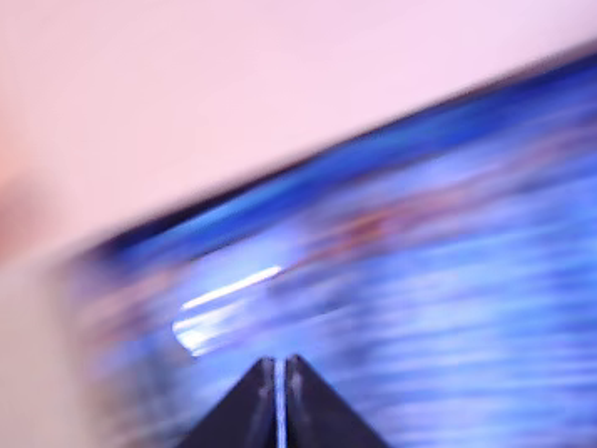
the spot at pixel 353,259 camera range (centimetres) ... 19
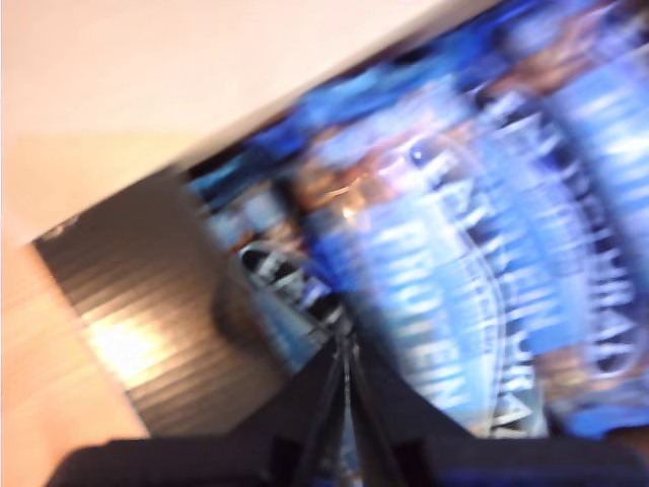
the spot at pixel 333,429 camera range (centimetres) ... 10
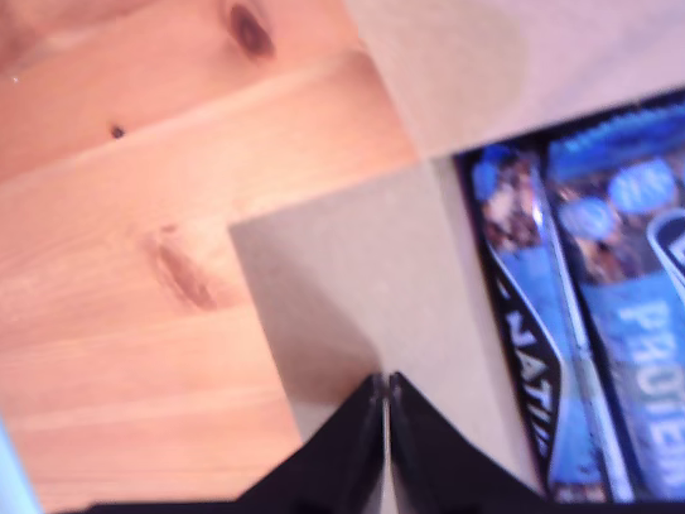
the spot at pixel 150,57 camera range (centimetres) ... 27
